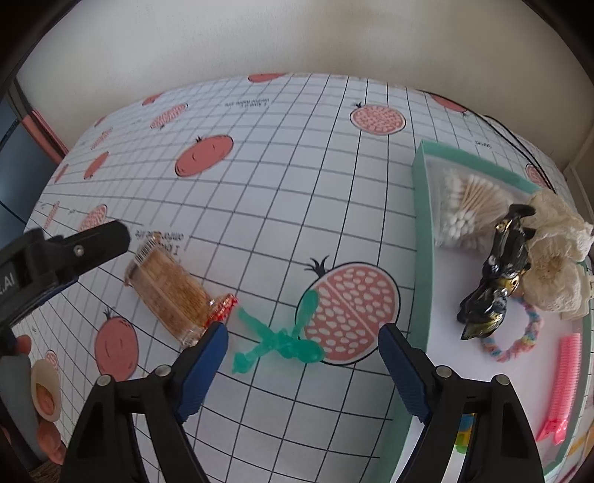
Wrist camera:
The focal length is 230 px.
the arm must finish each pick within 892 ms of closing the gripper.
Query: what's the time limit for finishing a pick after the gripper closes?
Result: 892 ms
Query: camera to the teal tray at (423, 260) distance pls
(Unit: centimetres) Tell me briefly.
Result: Roughly 13.1 cm from the viewpoint.
Query: What's the distance to the spot at (498, 275) from the camera position (centimetres)? Tell me briefly.
Result: Close to 10.3 cm.
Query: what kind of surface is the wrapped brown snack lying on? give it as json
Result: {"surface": "white cloth or covering", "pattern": "dark grid lines with red fruit drawings"}
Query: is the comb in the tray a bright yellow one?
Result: no, the comb in the tray is pink.
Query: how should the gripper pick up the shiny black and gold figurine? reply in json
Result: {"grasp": "around the middle of the body", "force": "gentle", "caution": "it may be fragile, so lift it slowly and don't knock it"}
Query: So how far away from us is the green plastic toy at (278, 340) in this picture (centimetres)? Tell me briefly.
Result: Looks like 13.5 cm.
Query: So how far is the green plastic toy at (278, 340) from the teal tray at (423, 260) (centimetres)? Tell me briefly.
Result: roughly 10.4 cm
